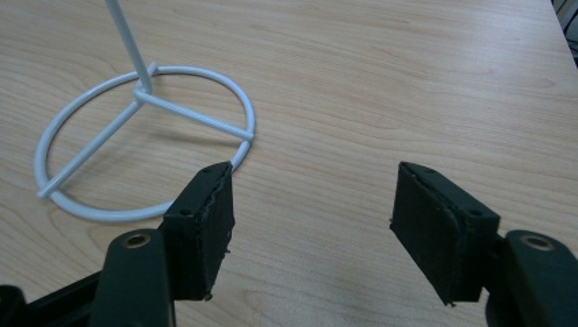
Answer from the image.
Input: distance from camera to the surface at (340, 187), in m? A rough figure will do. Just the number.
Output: 0.17
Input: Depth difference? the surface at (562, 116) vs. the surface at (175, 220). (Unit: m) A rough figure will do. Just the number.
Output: 0.13
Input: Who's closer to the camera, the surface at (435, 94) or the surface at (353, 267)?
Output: surface at (353, 267)
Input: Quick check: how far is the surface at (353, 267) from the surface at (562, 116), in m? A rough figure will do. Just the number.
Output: 0.18
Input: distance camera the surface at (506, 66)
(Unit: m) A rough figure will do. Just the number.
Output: 0.23
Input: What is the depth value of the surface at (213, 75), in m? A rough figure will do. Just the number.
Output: 0.22
